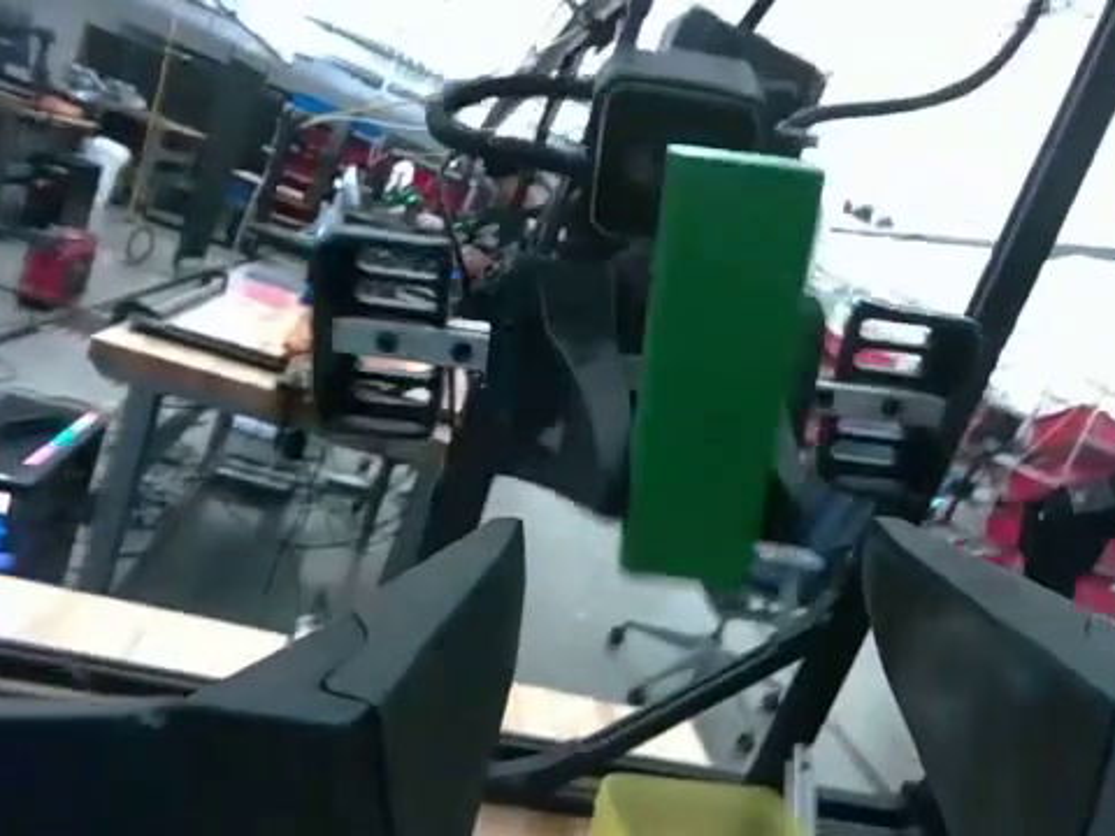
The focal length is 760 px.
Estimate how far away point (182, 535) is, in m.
2.08
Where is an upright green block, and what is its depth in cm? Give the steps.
Pixel: (725, 349)
Edges: (690, 579), (746, 151)
Size in pixels = √((746 − 690)² + (579 − 151)²) = 432 px
Actual size ≈ 7.3 cm
Distance from the camera = focal length × actual size / size in pixels = 760 × 7.3 / 432 = 12.8 cm
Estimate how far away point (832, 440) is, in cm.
22.4
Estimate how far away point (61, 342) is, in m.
3.55
